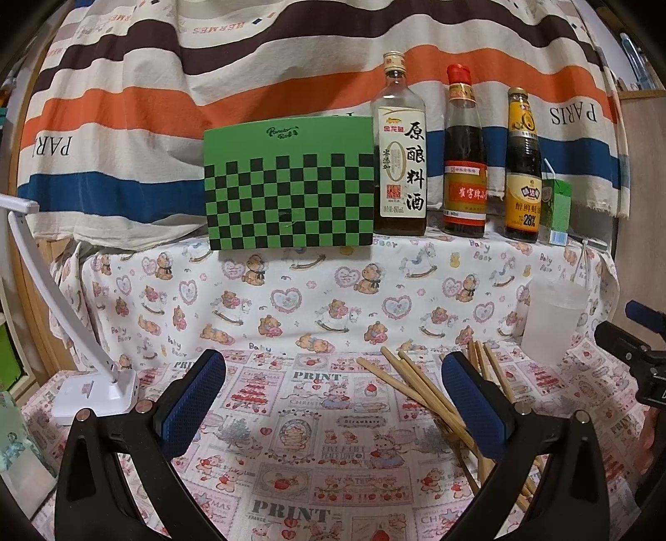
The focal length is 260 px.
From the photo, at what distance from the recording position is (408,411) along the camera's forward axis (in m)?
0.215

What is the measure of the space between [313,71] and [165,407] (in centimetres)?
38.3

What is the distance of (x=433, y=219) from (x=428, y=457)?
12.75 inches

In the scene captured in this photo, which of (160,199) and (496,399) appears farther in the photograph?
(160,199)

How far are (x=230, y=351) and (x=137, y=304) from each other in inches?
6.43

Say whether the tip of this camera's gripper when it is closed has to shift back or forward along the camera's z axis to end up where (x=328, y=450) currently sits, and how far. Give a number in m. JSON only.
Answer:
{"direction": "forward", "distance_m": 0.045}

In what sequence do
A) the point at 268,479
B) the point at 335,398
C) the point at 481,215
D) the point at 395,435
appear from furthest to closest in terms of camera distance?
1. the point at 481,215
2. the point at 335,398
3. the point at 395,435
4. the point at 268,479

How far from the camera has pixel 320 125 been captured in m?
0.211

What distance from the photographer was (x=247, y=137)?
0.213 m

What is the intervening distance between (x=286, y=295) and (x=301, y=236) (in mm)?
77

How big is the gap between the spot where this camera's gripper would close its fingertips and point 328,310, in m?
0.170

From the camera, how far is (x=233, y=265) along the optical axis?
0.278m

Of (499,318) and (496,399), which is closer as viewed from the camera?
(496,399)

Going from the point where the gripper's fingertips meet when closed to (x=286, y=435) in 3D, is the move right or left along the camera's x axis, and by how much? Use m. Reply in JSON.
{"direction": "left", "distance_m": 0.039}

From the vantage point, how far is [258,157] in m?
0.220

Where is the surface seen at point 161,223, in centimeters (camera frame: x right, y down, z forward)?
(-24.4, -7.8, 30.2)

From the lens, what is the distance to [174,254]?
27.6 centimetres

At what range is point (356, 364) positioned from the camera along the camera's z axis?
29.4cm

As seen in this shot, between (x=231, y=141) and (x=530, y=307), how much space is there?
415 mm

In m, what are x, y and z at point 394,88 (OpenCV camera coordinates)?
(0.079, -0.237, 0.249)

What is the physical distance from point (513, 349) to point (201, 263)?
0.433 metres

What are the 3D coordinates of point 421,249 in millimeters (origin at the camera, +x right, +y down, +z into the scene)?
(103, -32, 277)

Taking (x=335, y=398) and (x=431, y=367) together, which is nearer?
(x=335, y=398)

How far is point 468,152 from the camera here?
269 millimetres

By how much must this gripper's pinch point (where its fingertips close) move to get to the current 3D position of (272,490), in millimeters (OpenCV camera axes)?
(-43, 119, 4)

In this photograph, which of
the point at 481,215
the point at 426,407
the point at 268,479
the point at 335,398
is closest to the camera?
the point at 268,479

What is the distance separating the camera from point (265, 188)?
231mm
